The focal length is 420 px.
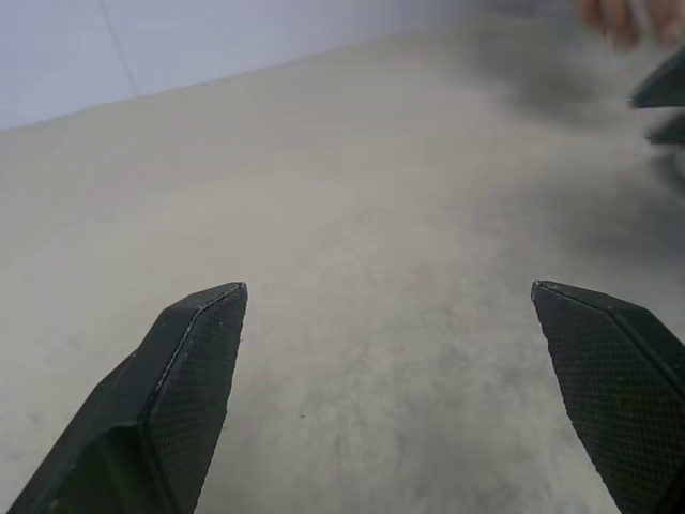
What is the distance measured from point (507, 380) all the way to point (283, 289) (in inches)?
4.42

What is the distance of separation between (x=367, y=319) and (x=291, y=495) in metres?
0.081

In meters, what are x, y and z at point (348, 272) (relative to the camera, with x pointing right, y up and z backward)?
(0.003, -0.006, -0.221)

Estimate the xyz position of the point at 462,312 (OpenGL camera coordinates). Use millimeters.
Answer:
(55, -24, -192)

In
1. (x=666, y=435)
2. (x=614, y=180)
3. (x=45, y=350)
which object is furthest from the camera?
(x=614, y=180)

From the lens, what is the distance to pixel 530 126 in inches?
13.33

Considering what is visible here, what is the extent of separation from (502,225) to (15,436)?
245mm

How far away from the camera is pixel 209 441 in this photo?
7.6 centimetres

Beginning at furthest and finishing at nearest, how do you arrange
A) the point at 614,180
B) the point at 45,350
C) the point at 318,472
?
1. the point at 614,180
2. the point at 45,350
3. the point at 318,472

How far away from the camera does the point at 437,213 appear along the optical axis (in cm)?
25.6

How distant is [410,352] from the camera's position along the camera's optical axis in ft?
0.579

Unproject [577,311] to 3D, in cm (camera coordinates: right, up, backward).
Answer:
(4.7, -1.0, -8.4)

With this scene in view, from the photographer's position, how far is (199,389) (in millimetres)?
72

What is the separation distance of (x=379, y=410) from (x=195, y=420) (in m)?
0.099

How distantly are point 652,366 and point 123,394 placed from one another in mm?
78

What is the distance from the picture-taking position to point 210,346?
78 mm

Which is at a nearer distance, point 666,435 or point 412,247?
point 666,435

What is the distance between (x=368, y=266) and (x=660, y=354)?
0.539ft

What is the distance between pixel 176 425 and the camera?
6.4 cm

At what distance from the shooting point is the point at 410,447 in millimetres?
144

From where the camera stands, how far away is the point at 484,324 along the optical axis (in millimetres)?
184

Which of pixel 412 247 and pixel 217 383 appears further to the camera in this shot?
pixel 412 247

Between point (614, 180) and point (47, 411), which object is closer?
point (47, 411)
